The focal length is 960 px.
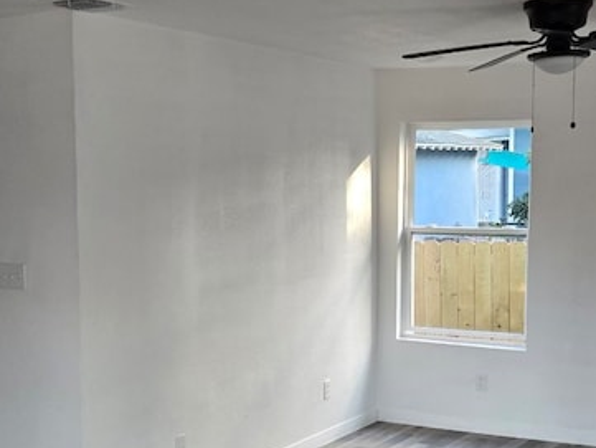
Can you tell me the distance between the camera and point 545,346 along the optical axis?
6.28 metres

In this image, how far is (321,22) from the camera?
4.61 metres

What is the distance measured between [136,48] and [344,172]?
2209 mm

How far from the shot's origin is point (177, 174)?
4.74 metres

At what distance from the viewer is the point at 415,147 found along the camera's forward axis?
6.79 meters

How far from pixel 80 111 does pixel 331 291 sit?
8.33 ft

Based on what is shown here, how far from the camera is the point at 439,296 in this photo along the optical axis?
6.75m

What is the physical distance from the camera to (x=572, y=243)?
20.3 feet

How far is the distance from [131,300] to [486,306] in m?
3.01

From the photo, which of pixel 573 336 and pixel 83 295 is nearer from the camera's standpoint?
pixel 83 295

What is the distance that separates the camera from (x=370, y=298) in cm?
669

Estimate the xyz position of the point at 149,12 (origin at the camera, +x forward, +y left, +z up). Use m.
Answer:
(4.17, 0.65, 0.92)

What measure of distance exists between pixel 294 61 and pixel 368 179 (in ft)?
4.06

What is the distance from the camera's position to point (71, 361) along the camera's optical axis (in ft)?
13.6

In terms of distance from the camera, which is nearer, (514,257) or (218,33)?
(218,33)

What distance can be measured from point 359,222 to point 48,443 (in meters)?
2.94

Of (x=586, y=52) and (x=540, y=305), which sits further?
(x=540, y=305)

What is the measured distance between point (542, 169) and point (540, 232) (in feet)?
1.33

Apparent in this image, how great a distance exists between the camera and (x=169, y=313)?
4.67 m

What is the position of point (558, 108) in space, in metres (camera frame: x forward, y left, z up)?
(6.20, -1.65, 0.73)

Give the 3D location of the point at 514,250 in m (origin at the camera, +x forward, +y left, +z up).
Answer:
(6.52, -1.45, -0.18)
